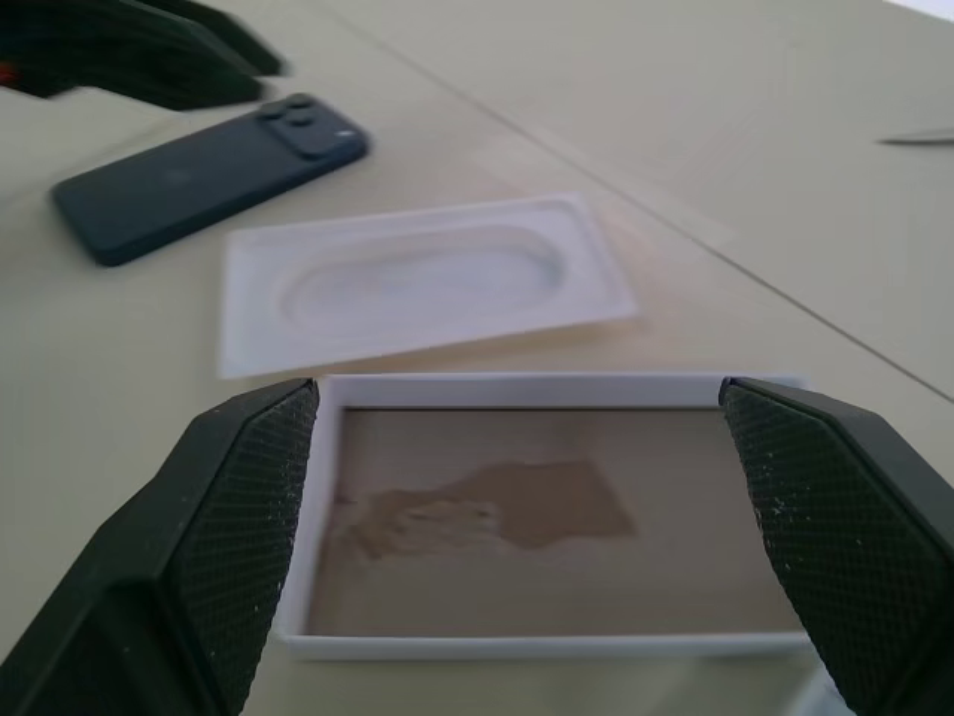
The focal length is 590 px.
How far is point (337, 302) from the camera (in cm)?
26.7
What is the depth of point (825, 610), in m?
0.071
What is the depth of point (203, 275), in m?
0.279
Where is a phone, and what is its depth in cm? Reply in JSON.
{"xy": [203, 178], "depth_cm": 31.5}
